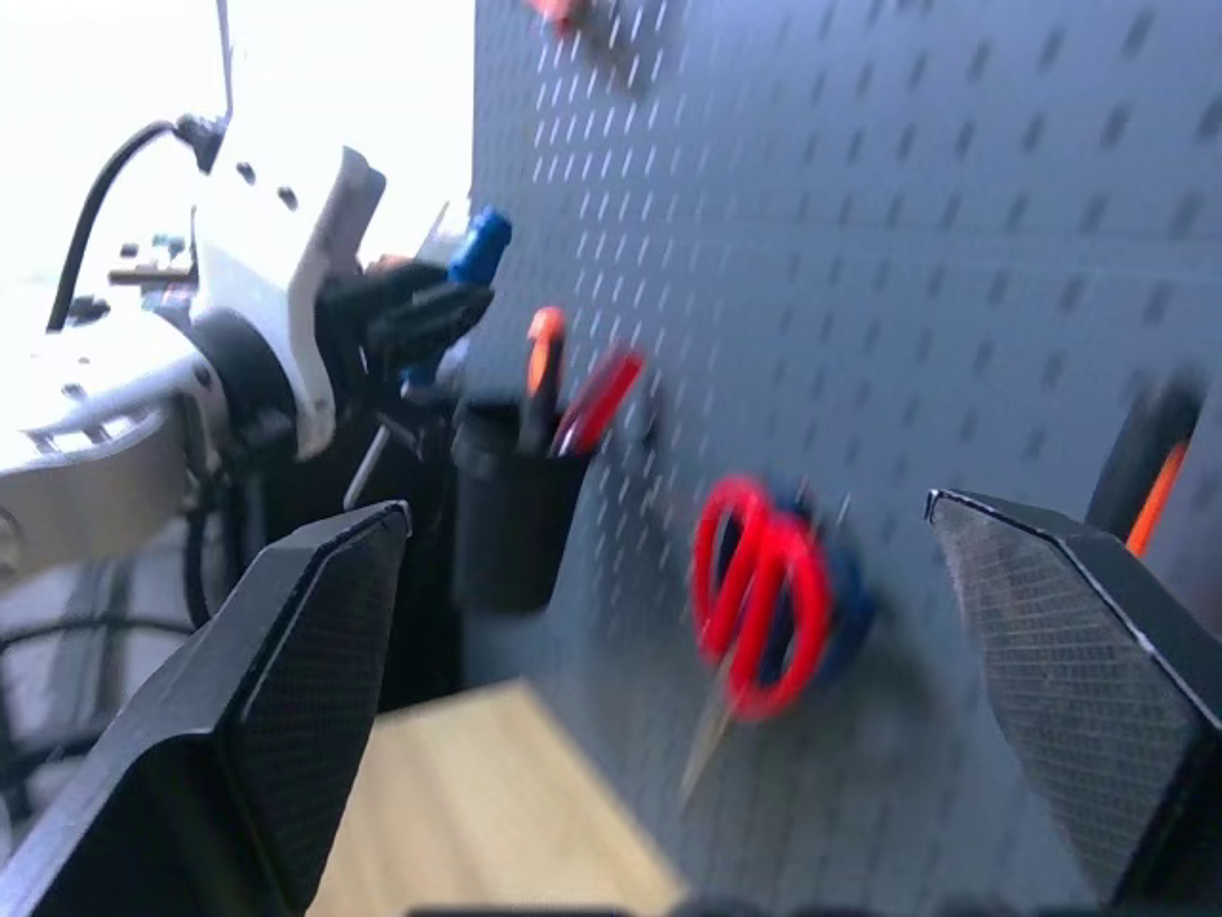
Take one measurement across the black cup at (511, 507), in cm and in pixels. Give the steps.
Actual span: about 6.6 cm
Opposite edges: (457, 500), (572, 516)
Span in pixels = sqrt((572 - 457)^2 + (516 - 500)^2) = 116 px
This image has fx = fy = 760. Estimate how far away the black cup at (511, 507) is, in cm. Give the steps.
Depth = focal length * actual span / span in pixels = 760 * 6.6 / 116 = 43.2 cm
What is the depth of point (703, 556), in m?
0.35
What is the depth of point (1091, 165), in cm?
21.4
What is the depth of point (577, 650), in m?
0.56
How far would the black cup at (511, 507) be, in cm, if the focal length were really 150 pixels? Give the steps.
Depth = focal length * actual span / span in pixels = 150 * 6.6 / 116 = 8.5 cm
